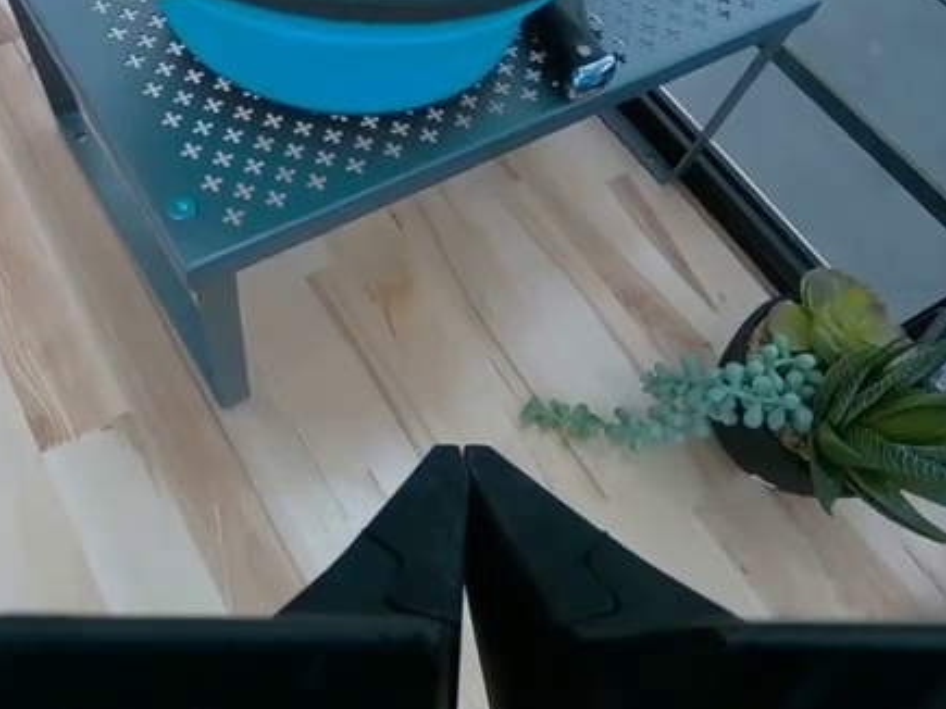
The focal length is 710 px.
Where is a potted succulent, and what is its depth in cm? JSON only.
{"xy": [818, 403], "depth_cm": 30.5}
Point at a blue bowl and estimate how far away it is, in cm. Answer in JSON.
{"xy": [325, 66], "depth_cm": 21.9}
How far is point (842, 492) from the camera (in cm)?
31.3
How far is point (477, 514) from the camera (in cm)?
8.5
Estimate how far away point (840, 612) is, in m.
0.34
